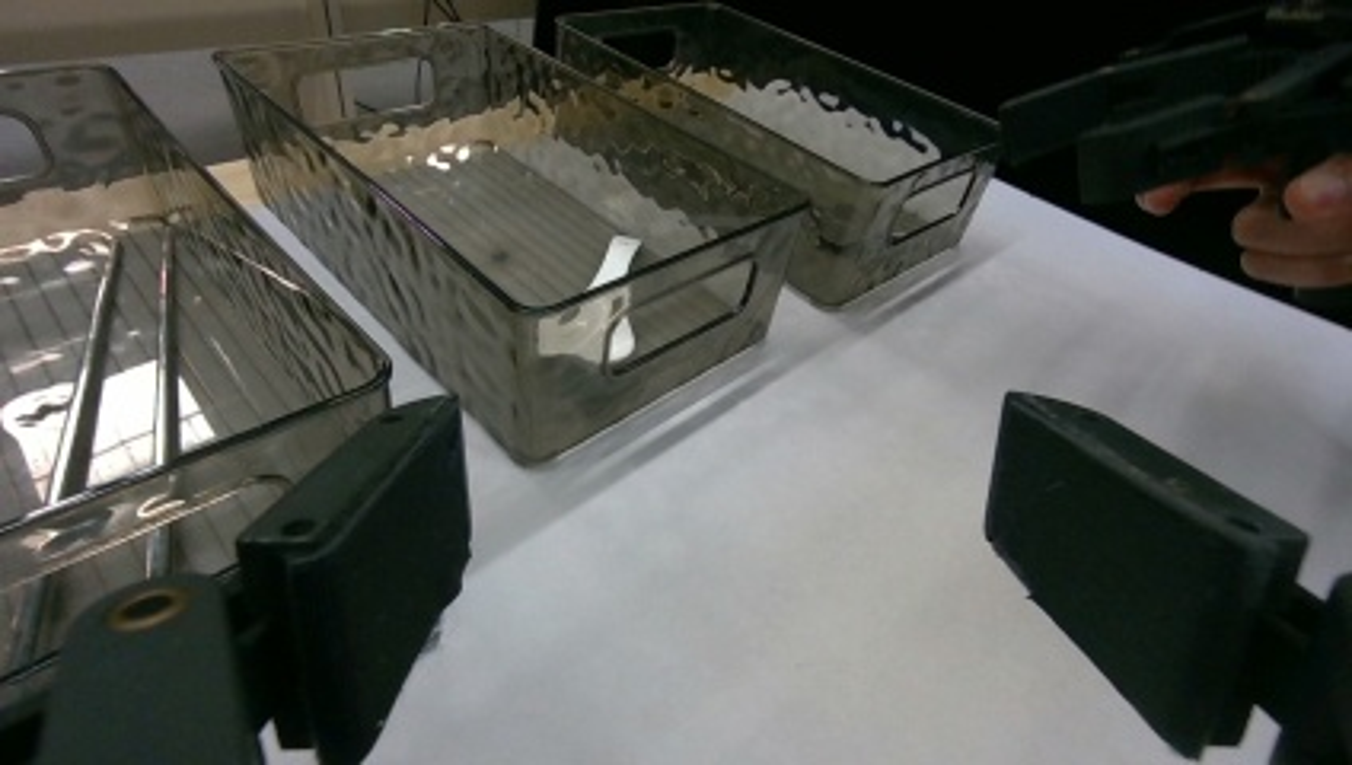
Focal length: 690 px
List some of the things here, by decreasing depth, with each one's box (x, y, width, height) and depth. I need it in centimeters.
1. clear gray plastic bin: [555, 3, 443, 306]; 47.8 cm
2. clear gray plastic bin: [217, 26, 590, 439]; 37.6 cm
3. clear gray plastic bin: [0, 64, 392, 650]; 27.3 cm
4. metal chopstick: [147, 226, 35, 351]; 24.7 cm
5. metal chopstick: [10, 239, 114, 430]; 23.5 cm

